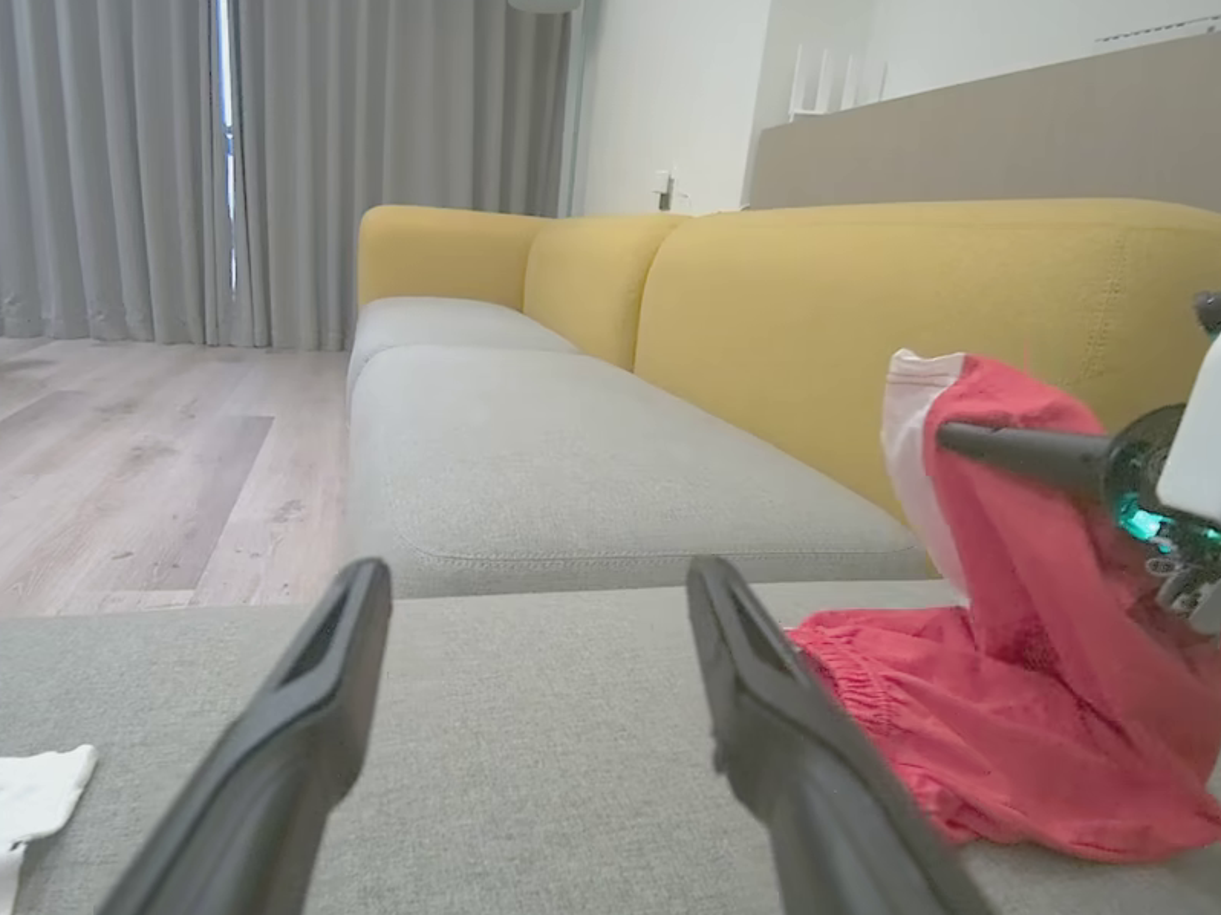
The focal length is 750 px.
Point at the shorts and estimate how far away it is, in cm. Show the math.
Pixel: (1024, 703)
Edges: (881, 419), (1133, 862)
Size in the image = √((1133 - 881)² + (862 - 419)²) = 510 px
Real size ≈ 20.6 cm
Distance = focal length × real size / size in the image = 750 × 20.6 / 510 = 30.3 cm
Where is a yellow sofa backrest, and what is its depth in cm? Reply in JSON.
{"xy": [932, 289], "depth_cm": 82.3}
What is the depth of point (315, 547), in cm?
144.4
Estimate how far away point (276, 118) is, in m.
3.169
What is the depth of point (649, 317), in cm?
163.5
